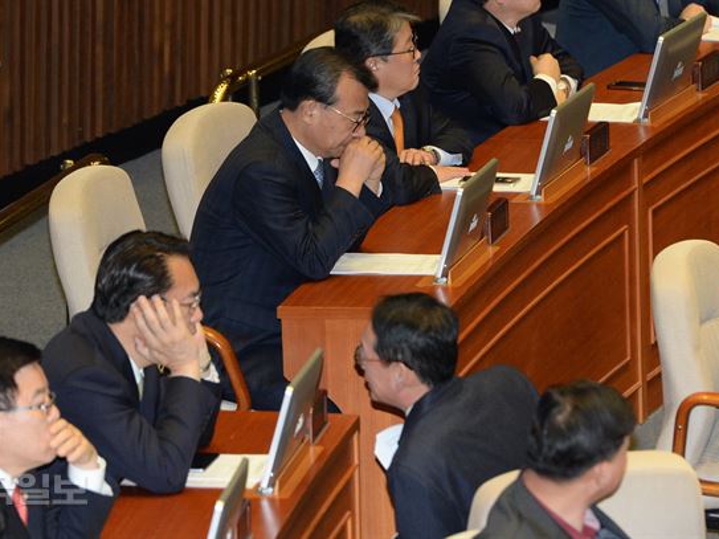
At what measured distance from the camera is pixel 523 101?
13.1 metres

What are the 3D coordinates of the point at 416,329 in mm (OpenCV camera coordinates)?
(134, 140, 8454)

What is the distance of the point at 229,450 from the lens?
8.60m

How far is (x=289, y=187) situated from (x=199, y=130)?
1078mm

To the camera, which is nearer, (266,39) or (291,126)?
(291,126)

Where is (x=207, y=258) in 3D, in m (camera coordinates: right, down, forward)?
(-0.45, -0.03, 10.60)

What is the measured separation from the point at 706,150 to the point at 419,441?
5.50m

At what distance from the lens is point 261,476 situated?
819 centimetres

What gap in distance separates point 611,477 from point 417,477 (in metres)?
0.75

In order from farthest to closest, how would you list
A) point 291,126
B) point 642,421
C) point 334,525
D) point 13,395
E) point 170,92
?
point 170,92 > point 642,421 > point 291,126 > point 334,525 > point 13,395

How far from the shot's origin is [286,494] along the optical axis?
8.04 m

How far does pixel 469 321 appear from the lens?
402 inches

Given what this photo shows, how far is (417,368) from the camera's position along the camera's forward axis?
27.5 ft

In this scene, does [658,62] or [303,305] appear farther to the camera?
[658,62]

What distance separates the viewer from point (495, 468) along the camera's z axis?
8.18m

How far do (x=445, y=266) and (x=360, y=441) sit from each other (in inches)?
22.7

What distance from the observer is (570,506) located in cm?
718

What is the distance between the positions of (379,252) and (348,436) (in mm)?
1926

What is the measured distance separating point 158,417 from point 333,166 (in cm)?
266

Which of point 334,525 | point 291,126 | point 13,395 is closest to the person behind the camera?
point 13,395

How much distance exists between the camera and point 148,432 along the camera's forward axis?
8.03 meters

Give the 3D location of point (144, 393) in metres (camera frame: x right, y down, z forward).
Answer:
(-0.51, 0.29, 8.50)

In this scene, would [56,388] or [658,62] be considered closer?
[56,388]
